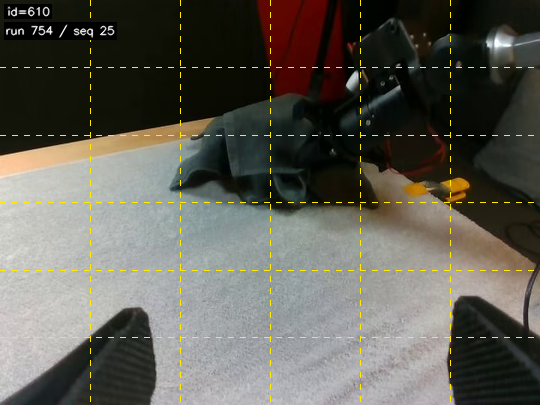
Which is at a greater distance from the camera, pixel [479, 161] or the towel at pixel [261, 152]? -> Pixel [479, 161].
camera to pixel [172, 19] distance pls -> 109.0 cm.
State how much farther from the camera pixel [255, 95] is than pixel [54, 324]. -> 83.8 cm.
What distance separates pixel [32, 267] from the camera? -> 57.0 cm.
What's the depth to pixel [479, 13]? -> 143.3 cm.
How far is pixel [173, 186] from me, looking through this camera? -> 73.0 cm.
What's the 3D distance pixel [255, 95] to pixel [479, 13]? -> 66.6 cm.
